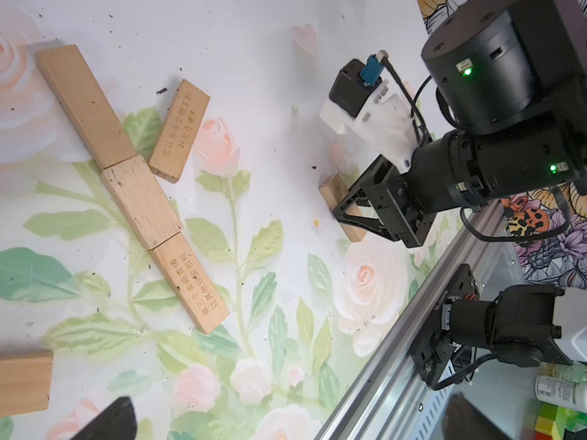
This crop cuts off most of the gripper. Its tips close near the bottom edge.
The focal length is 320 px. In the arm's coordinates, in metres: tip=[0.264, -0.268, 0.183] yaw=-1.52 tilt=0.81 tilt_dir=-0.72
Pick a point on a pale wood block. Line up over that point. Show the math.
Pale wood block: at (64, 68)
Going straight down, the gripper lands at: (153, 325)
Gap right in the picture ≈ -0.062 m
Gap up in the picture ≈ 0.162 m
Picture right, in the arm's axes = (cos(yaw), sin(yaw)) = (cos(-1.52), sin(-1.52)) = (0.051, -0.999)
Picture up, in the arm's axes = (-sin(yaw), cos(yaw)) = (0.999, 0.051)
Move = gap right · picture right + gap up · picture up = -0.062 · (0.051, -0.999) + 0.162 · (0.999, 0.051) = (0.159, 0.070) m
Target = tip + move = (0.264, -0.268) + (0.159, 0.070) = (0.423, -0.198) m
Distance to move = √(0.159² + 0.070²) = 0.174 m
Lined up before the move (within 0.02 m)? 0.174 ≥ 0.02, so no
